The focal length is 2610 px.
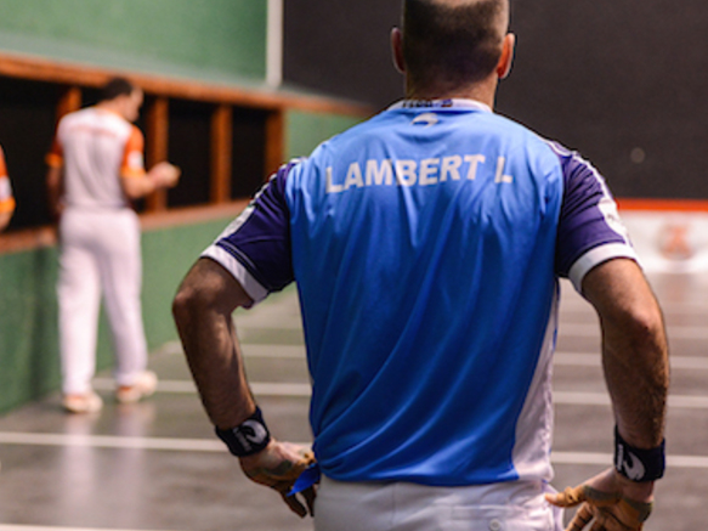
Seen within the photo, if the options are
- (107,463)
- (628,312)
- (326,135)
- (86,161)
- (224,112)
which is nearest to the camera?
(628,312)

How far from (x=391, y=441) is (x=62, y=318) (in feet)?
34.4

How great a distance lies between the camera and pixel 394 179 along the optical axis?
4.09 metres

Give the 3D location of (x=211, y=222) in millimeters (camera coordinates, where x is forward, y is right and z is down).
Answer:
(22084, -1204, -360)

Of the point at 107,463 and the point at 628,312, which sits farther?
the point at 107,463

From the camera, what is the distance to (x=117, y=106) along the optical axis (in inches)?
570

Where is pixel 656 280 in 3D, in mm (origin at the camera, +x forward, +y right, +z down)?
(29378, 3394, 163)

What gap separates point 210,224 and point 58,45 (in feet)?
11.8

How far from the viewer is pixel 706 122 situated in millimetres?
34085

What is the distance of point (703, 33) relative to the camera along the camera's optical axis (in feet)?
111

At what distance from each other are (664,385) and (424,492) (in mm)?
408

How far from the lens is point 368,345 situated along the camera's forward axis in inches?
163

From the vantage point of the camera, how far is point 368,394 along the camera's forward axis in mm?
4140

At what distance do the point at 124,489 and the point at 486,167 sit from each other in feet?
24.4

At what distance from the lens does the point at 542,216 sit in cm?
402

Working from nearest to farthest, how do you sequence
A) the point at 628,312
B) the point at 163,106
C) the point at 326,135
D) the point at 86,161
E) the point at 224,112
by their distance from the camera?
the point at 628,312, the point at 86,161, the point at 163,106, the point at 224,112, the point at 326,135

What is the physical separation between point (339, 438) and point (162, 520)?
6.23m

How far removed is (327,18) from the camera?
3511cm

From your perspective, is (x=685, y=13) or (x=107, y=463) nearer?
(x=107, y=463)

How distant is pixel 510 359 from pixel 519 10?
3074 cm

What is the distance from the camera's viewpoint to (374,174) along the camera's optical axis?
13.5ft

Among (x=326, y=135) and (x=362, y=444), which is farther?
(x=326, y=135)

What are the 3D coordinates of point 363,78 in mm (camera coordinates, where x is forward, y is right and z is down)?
(35343, 132, -2534)
